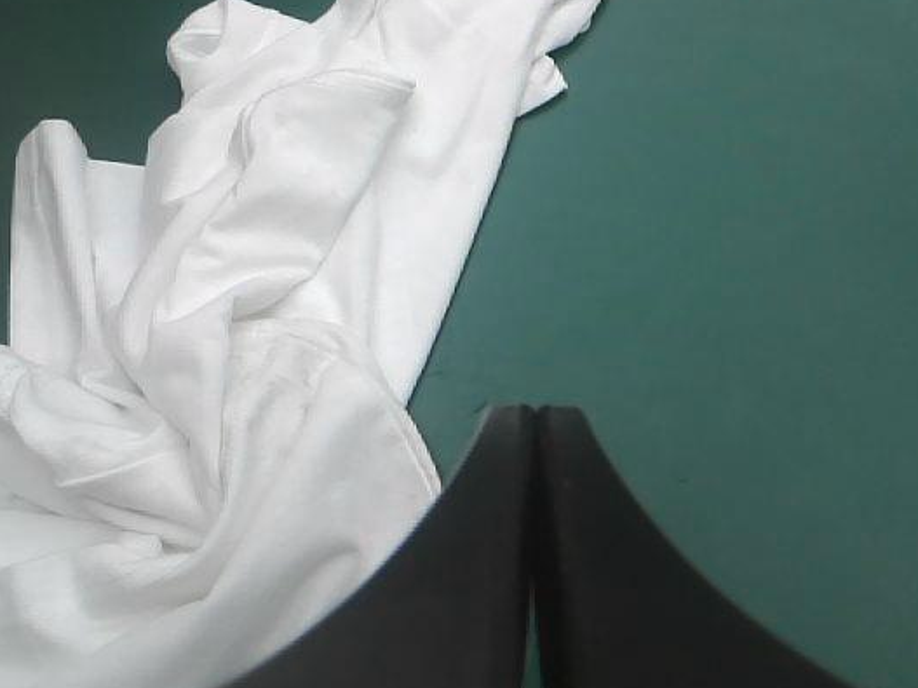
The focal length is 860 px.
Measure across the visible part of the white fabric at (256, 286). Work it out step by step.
Physical size ≈ 19.8 cm
Endpoints: (15, 205), (429, 345)
Apparent size = √((429 − 15)² + (345 − 205)²) = 437 px
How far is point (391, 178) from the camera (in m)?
0.387
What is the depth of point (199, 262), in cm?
37.1
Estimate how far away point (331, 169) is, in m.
0.379
